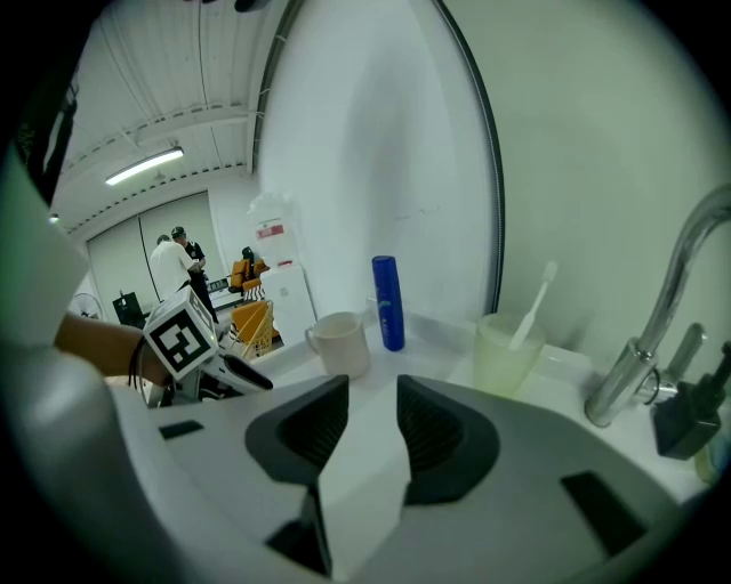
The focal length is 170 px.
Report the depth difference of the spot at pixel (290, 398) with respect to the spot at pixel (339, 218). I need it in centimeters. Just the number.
-48.1
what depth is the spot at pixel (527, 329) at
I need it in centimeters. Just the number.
15.6
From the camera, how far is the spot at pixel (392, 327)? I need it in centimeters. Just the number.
30.6
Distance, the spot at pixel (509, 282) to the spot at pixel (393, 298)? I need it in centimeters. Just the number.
27.0
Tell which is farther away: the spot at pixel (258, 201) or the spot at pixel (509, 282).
spot at pixel (258, 201)
